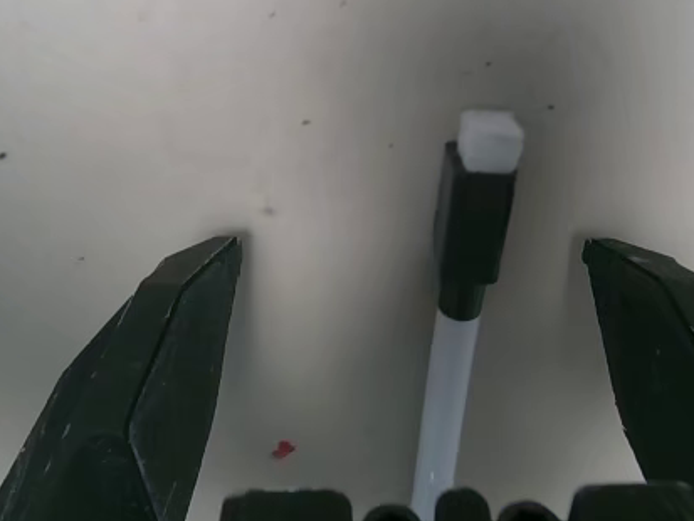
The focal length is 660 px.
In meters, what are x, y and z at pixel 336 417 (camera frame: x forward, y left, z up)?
(0.156, 0.002, -0.036)

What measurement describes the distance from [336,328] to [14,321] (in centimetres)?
6.7

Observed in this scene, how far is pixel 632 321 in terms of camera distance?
0.108 m

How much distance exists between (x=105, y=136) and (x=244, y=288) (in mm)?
40

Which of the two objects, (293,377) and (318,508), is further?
(293,377)

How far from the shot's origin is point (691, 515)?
62 millimetres

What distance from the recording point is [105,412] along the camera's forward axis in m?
0.079

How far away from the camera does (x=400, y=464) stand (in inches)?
6.54

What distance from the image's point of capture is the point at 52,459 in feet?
0.241

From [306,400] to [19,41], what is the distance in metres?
0.094

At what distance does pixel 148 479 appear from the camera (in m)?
0.083

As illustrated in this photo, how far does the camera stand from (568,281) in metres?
0.137

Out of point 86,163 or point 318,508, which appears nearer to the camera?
point 318,508

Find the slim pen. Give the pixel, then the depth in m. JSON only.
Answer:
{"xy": [471, 229], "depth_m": 0.122}

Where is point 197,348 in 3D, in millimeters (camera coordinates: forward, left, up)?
(104, 23, -13)

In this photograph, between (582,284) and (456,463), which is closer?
(582,284)

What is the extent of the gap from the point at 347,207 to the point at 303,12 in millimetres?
37

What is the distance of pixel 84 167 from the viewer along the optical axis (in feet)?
0.388
